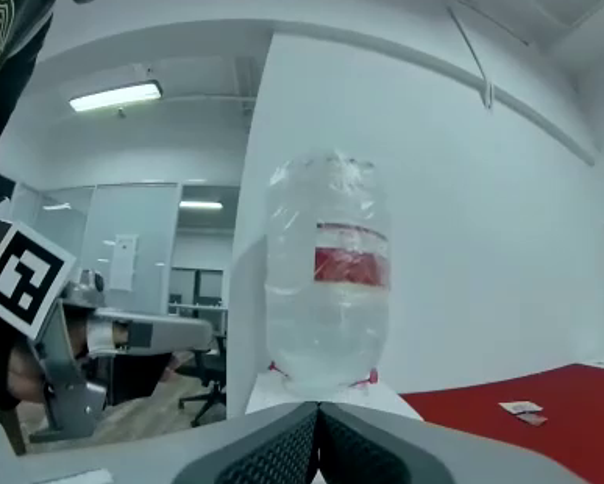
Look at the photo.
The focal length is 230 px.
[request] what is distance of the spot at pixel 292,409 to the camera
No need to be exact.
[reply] Maybe 9 cm.
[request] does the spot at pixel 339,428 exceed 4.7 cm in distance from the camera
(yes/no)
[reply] yes
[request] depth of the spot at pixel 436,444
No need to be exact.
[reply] The spot at pixel 436,444 sits about 5 cm away.
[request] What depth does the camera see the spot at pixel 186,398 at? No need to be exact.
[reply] That's 152 cm.
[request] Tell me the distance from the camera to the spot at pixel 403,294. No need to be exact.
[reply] 65 cm, roughly.
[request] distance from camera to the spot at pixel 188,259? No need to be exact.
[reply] Looks like 262 cm.
